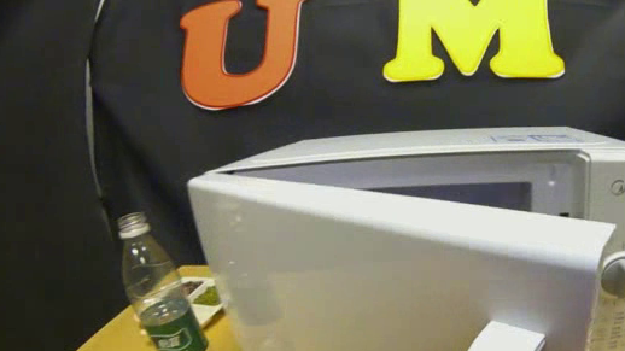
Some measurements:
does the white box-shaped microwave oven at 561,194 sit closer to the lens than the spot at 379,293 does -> no
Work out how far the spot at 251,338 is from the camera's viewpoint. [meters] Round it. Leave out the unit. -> 0.31
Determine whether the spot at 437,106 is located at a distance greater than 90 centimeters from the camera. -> no
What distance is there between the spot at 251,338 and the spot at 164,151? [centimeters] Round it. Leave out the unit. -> 61
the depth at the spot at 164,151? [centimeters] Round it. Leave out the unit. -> 81
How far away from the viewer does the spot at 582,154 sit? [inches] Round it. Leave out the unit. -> 9
